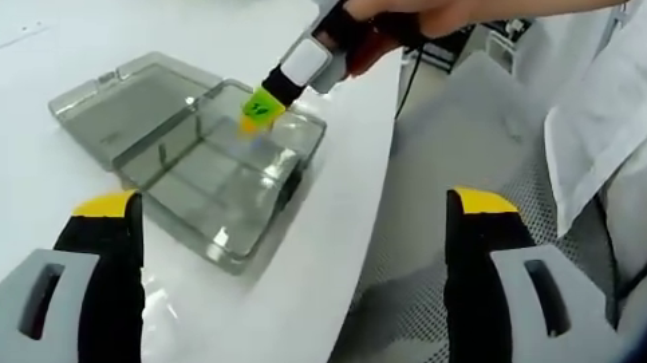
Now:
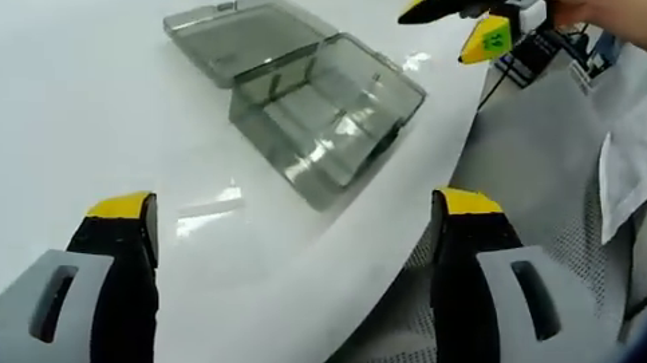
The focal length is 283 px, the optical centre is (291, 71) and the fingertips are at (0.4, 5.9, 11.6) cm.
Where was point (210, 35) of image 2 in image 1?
[97, 111]
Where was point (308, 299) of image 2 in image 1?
[255, 362]
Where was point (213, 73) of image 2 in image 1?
[100, 155]
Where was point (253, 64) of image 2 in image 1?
[133, 140]
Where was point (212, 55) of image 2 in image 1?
[97, 136]
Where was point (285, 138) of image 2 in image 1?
[186, 208]
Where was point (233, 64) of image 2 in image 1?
[118, 142]
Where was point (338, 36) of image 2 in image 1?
[222, 85]
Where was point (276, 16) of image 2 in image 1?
[162, 75]
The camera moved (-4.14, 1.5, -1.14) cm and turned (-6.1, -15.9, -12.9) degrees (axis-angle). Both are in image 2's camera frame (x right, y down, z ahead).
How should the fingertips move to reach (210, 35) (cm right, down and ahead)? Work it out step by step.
Match in image 1: (97, 111)
Lens distortion: too large to triangulate
Depth by eye ~ 27.9 cm
Right of the camera ~ -8.2 cm
Down from the camera ~ -3.7 cm
From the fingertips = (right, down, depth) - fingertips = (-8.2, -3.7, 27.9) - (0.4, 5.9, 11.6) = (-8.6, -9.6, 16.3) cm
Is that point where the fingertips would close? no
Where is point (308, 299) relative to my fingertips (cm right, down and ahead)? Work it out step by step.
Match in image 1: (255, 362)
Lens distortion: too large to triangulate
Depth by eye ~ 14.2 cm
Right of the camera ~ 1.2 cm
Down from the camera ~ 15.1 cm
From the fingertips = (right, down, depth) - fingertips = (1.2, 15.1, 14.2) - (0.4, 5.9, 11.6) = (0.8, 9.2, 2.6) cm
Is that point where the fingertips would close? no
